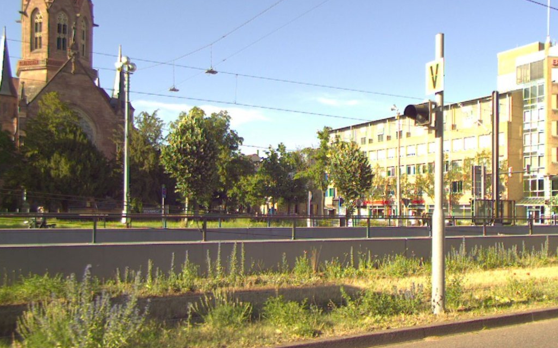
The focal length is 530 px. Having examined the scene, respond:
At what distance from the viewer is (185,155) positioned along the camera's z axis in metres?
35.2

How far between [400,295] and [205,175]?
29483 millimetres

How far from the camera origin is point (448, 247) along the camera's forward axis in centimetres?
1233

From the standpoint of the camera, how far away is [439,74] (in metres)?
6.84

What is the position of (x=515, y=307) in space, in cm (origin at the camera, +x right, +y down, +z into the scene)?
(309, 168, 696)

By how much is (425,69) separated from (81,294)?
5.71 meters

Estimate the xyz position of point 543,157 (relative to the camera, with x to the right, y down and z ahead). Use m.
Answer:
(36.04, -2.14, 73.42)

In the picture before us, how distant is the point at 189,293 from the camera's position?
25.3 ft

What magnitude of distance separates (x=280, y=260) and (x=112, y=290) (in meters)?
3.52

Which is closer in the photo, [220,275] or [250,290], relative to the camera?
[250,290]

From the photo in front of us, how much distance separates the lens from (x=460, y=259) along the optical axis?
12.4 metres

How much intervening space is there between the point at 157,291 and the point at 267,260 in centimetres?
302

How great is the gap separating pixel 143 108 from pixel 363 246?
213ft

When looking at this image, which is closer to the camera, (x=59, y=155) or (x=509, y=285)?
(x=509, y=285)

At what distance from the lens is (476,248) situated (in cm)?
1265

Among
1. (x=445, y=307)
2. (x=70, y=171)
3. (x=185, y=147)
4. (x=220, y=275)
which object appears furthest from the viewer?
(x=70, y=171)

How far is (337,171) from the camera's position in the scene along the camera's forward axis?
143 ft

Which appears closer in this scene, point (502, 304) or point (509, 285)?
point (502, 304)

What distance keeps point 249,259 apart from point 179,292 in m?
2.37

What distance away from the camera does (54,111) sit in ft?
228

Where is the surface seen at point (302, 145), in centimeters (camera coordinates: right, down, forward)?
(293, -352, 6882)

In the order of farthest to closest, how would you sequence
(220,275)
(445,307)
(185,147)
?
(185,147) → (220,275) → (445,307)

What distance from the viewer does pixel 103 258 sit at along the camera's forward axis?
885 centimetres
